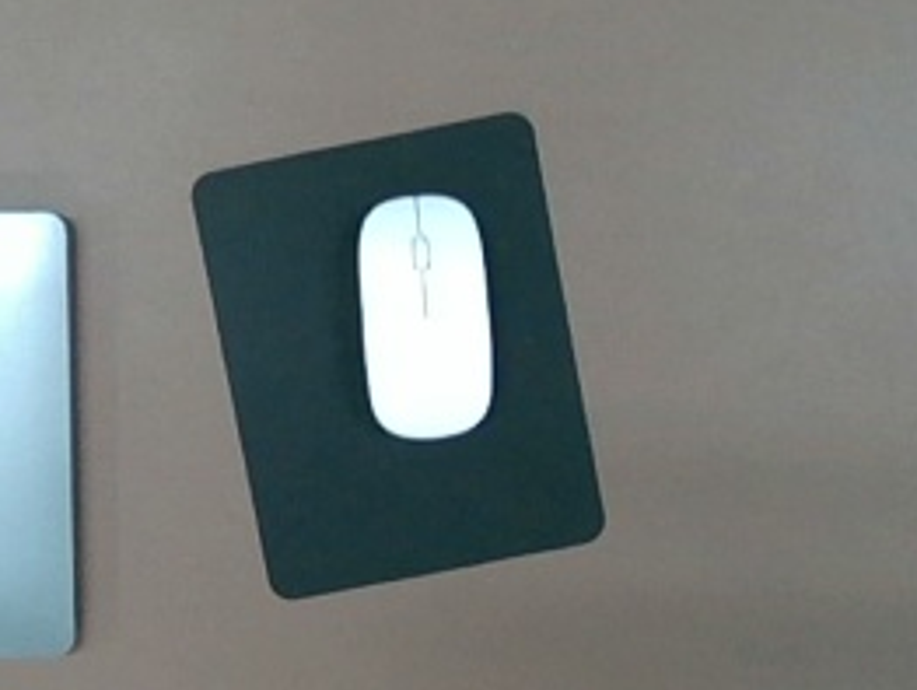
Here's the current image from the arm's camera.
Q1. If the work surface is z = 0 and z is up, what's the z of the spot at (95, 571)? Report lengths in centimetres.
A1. 0.0 centimetres.

